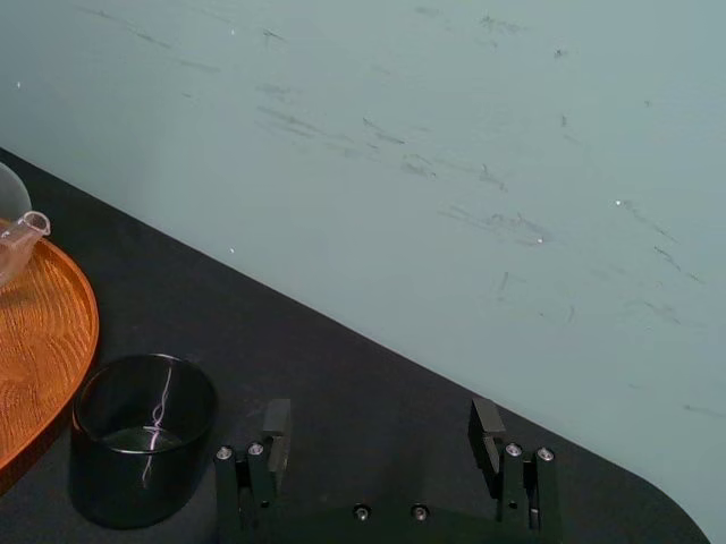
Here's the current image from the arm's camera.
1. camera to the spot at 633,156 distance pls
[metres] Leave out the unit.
0.330
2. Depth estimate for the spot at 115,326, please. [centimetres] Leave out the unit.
33.1
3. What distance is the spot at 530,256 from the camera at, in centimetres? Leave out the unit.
37.6
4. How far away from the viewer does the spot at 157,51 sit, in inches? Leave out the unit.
16.4
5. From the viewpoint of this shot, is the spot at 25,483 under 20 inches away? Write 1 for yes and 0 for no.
1
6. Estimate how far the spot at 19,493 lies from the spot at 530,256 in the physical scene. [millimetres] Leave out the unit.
368
